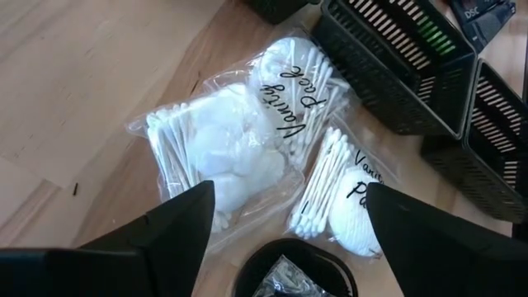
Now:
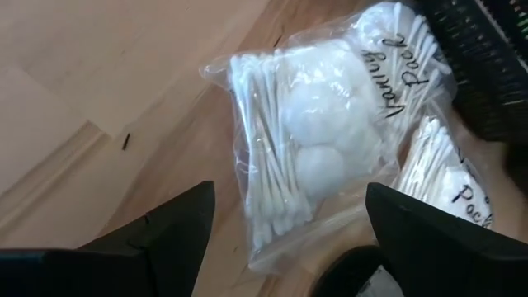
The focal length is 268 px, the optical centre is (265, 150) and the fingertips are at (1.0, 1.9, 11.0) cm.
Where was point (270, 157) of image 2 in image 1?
[185, 187]
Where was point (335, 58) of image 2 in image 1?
[228, 104]
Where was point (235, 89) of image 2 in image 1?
[151, 141]
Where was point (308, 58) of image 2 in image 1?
[205, 109]
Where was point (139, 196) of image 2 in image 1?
[89, 229]
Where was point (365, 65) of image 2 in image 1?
[261, 101]
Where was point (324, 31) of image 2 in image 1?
[230, 73]
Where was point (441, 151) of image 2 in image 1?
[341, 156]
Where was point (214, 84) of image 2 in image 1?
[138, 136]
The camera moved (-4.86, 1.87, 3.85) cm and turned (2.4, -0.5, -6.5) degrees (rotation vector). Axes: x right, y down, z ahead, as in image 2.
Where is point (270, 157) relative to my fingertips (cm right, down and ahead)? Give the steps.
In image 1: (185, 187)
Lens distortion: small
With the camera's turn undone = (185, 187) rotated by (-2.4, 0.5, 6.5) degrees = (183, 189)
Parallax in x = 183 - 270 = -87 px
Pixels from centre = 183 - 265 = -82 px
Depth = (focal length * move right - pixels from centre * move ahead) / parallax = (268 * (-4.86) - (-82) * 3.85) / (-87) = (-1302.48 - (-315.7)) / (-87) = -986.78 / (-87) = 11.3 cm
Right of the camera = (x - centre x) * depth / focal length = (270 - 265) * 11.3 / 268 = 0.2 cm
Down from the camera = (y - centre y) * depth / focal length = (157 - 150) * 11.3 / 268 = 0.3 cm
From the fingertips = (right, down, depth) - fingertips = (0.2, 0.3, 11.3) - (1.0, 1.9, 11.0) = (-0.8, -1.6, 0.3) cm
Between the fingers? maybe
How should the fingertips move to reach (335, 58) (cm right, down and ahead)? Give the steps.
In image 1: (228, 104)
Lens distortion: small
With the camera's turn undone = (228, 104) rotated by (-2.4, 0.5, 6.5) degrees = (235, 112)
Parallax in x = 235 - 335 = -100 px
Pixels from centre = 235 - 265 = -30 px
Depth = (focal length * move right - pixels from centre * move ahead) / parallax = (268 * (-4.86) - (-30) * 3.85) / (-100) = (-1302.48 - (-115.5)) / (-100) = -1186.98 / (-100) = 11.9 cm
Right of the camera = (x - centre x) * depth / focal length = (335 - 265) * 11.9 / 268 = 3.1 cm
Down from the camera = (y - centre y) * depth / focal length = (58 - 150) * 11.9 / 268 = -4.1 cm
From the fingertips = (right, down, depth) - fingertips = (3.1, -4.1, 11.9) - (1.0, 1.9, 11.0) = (2.1, -6.0, 0.9) cm
Between the fingers? no
